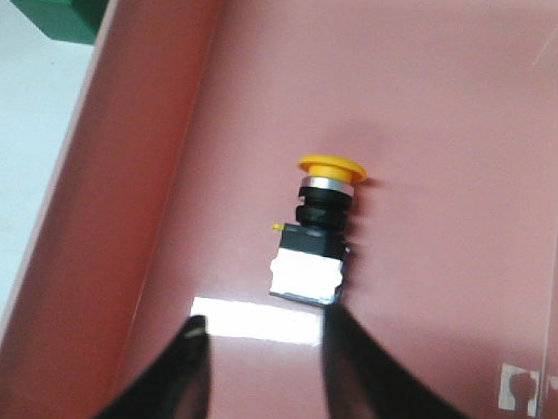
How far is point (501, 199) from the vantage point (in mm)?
293

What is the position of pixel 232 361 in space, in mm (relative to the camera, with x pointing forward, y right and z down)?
(287, -25, 82)

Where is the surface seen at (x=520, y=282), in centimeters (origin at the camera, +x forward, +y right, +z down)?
(28.1, 12.5, 3.8)

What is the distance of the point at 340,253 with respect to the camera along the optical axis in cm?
26.6

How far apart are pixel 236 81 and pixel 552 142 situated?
184 mm

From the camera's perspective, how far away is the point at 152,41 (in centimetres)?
27.7

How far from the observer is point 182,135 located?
1.071ft

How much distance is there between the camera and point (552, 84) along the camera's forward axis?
0.306 meters

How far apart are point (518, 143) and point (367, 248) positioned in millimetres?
102

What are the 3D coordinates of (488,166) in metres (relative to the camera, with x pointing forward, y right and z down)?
(0.298, 0.115, -0.024)

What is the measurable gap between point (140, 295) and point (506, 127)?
0.745 ft

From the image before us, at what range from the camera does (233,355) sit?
0.288 metres

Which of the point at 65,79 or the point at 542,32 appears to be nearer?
the point at 542,32

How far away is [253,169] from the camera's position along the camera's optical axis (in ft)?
1.036

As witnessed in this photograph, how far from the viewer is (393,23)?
0.329m

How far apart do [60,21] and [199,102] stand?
0.106 metres

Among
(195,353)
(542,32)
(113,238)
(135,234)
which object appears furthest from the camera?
(542,32)

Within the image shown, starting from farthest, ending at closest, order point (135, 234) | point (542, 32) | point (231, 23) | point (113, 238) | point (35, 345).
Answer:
point (231, 23)
point (542, 32)
point (135, 234)
point (113, 238)
point (35, 345)

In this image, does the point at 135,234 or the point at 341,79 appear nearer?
the point at 135,234

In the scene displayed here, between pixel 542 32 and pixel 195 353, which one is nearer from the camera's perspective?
pixel 195 353

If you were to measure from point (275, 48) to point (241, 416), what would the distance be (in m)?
0.218

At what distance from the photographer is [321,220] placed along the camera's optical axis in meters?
0.268

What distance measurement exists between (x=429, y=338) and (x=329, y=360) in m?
0.188
